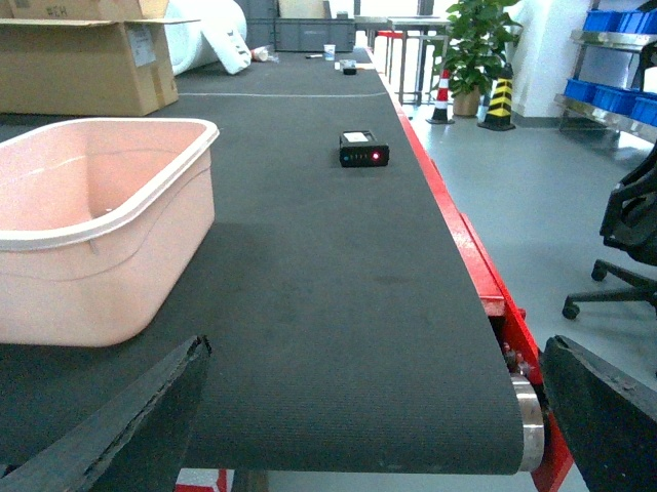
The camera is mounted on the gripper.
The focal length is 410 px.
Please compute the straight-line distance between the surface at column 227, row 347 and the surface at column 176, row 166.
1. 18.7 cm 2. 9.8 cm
1
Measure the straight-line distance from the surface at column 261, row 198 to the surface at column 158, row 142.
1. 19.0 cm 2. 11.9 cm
1
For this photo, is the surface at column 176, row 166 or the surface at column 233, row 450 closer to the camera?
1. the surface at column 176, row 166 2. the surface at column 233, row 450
2
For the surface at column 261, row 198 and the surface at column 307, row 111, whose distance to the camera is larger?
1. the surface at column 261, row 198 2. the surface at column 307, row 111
2
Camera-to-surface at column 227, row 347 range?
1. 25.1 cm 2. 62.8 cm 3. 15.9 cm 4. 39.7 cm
4
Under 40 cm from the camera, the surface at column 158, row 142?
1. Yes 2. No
2
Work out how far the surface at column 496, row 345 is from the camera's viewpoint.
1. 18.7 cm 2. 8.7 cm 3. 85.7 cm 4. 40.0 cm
4
